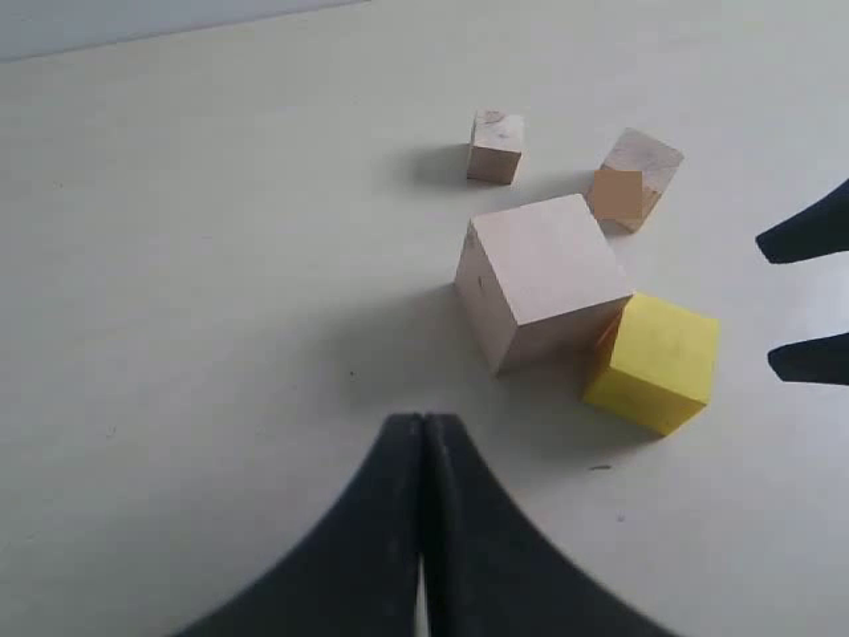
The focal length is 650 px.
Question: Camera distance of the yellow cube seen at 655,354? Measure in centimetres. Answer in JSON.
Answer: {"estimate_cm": 39.7}

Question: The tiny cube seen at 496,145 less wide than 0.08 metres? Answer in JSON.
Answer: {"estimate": true}

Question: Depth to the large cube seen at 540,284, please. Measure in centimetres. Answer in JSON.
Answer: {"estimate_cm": 39.0}

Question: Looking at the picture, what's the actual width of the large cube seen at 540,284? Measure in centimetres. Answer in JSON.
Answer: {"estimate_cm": 10.6}

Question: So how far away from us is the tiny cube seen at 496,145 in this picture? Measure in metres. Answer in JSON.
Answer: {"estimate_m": 0.499}

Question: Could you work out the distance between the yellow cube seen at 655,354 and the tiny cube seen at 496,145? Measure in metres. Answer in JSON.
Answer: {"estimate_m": 0.200}

